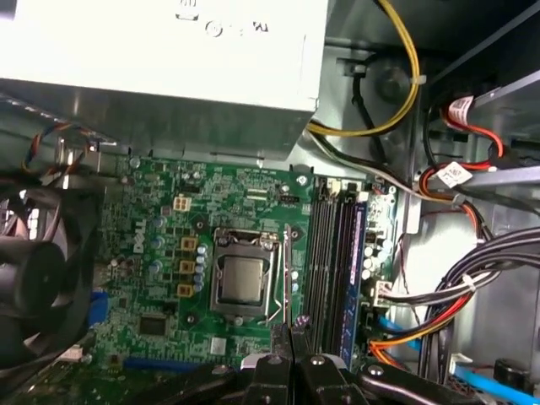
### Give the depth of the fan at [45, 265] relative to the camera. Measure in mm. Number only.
165

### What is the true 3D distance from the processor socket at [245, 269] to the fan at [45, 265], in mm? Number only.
135

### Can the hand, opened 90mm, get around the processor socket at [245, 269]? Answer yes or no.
Yes.

